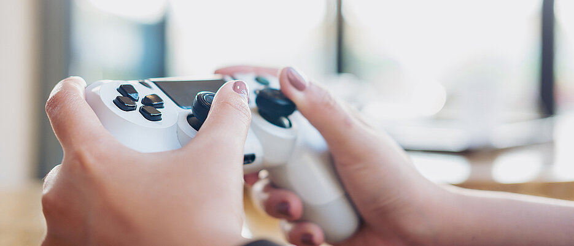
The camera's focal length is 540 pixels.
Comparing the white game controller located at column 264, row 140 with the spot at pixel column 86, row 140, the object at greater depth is the white game controller located at column 264, row 140.
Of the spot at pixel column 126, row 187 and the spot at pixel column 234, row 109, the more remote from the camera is the spot at pixel column 234, row 109.
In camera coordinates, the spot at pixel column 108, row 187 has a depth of 17.7 centimetres.
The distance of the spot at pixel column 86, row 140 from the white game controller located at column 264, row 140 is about 9.4 centimetres.
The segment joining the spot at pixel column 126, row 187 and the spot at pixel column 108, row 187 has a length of 0.6 centimetres.
